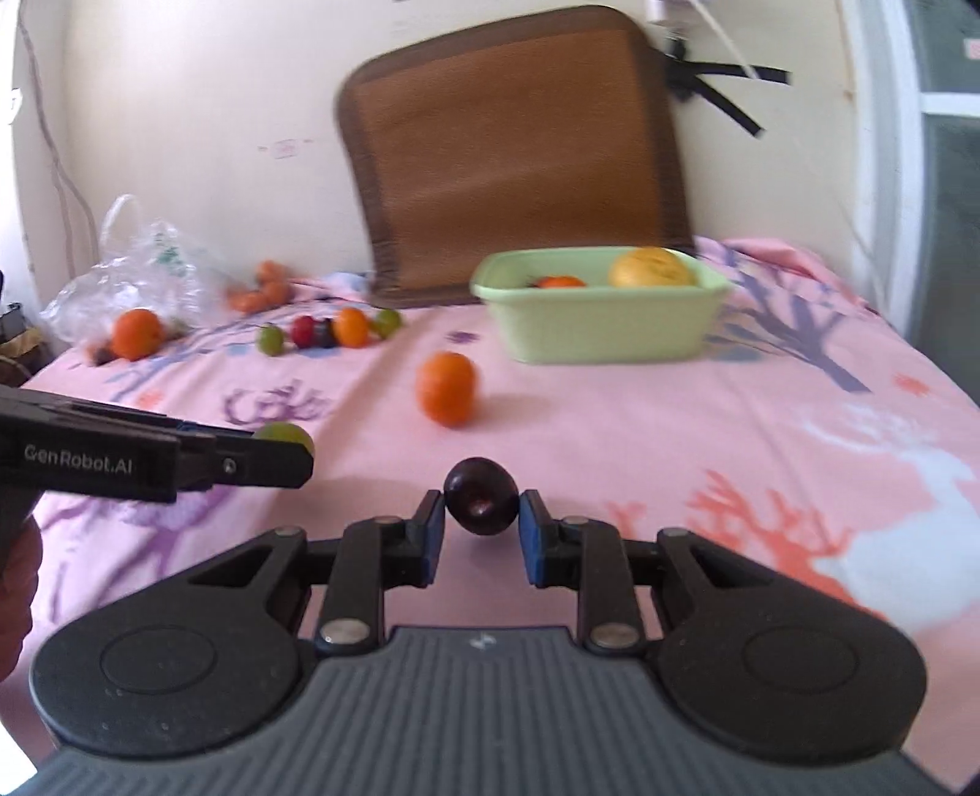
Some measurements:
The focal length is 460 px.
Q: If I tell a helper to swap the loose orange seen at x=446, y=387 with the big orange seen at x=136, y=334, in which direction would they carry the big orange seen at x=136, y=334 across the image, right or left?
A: Right
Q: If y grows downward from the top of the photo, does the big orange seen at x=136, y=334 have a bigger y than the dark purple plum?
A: No
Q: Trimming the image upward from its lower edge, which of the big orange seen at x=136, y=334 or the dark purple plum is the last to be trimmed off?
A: The big orange
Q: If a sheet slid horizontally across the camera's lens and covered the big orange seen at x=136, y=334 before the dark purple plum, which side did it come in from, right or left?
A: Left
